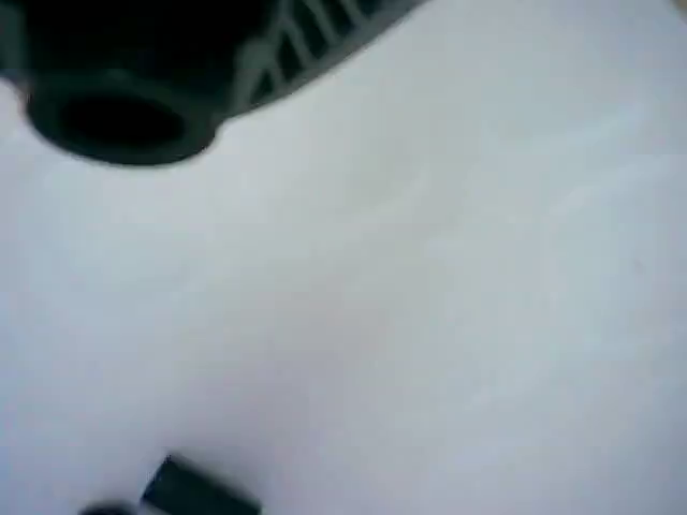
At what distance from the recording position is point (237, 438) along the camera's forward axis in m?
0.296

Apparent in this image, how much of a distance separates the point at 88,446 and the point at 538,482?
11.12 inches

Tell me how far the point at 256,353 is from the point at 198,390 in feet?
0.132

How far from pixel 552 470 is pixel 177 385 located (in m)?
0.252

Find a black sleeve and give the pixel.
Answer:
[118, 122]

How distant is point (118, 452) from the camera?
0.281 metres

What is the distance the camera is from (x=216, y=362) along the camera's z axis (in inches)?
11.97

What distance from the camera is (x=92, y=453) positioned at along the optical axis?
279 mm

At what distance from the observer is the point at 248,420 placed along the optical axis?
30.0 cm

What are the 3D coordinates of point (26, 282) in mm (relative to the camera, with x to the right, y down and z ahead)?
(-199, 15, 293)

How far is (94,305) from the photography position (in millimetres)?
298

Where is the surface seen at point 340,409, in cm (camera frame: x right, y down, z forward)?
(-0.9, 9.8, 31.2)

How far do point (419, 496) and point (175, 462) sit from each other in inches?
5.95

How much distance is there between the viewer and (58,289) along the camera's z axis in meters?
0.296

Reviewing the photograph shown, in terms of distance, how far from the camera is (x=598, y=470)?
33.5 cm
